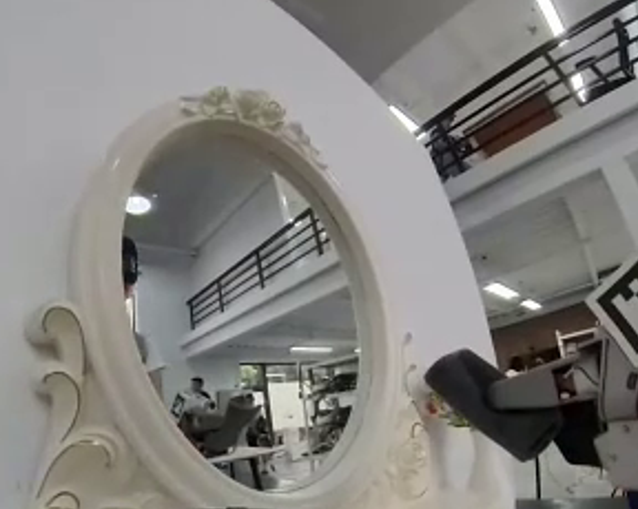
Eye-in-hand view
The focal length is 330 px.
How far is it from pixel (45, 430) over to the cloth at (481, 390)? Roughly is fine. Approximately 17 in
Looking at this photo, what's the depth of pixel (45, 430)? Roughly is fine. Approximately 9 in
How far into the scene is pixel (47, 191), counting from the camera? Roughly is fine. Approximately 13 in
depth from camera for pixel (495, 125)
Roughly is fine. Approximately 137 in
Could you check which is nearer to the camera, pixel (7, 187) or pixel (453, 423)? Pixel (7, 187)
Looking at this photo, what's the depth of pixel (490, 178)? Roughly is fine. Approximately 124 in
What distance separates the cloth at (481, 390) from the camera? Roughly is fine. Approximately 12 in
